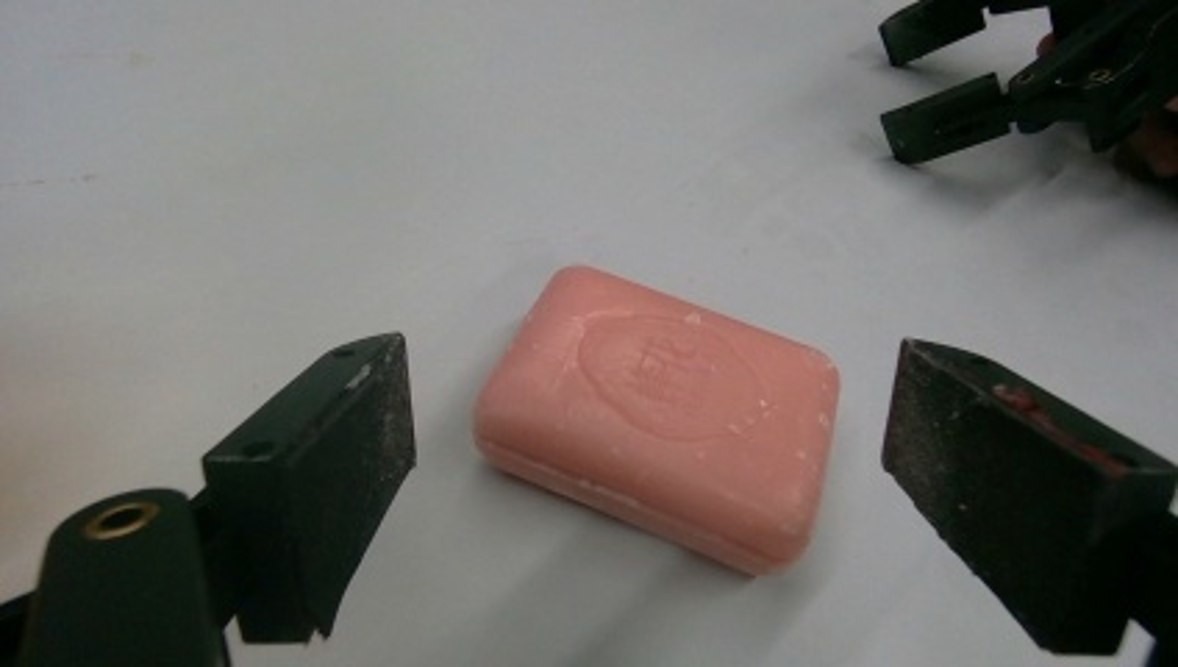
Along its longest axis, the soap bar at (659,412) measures 7.5cm.
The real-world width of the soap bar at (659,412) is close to 5.3cm.
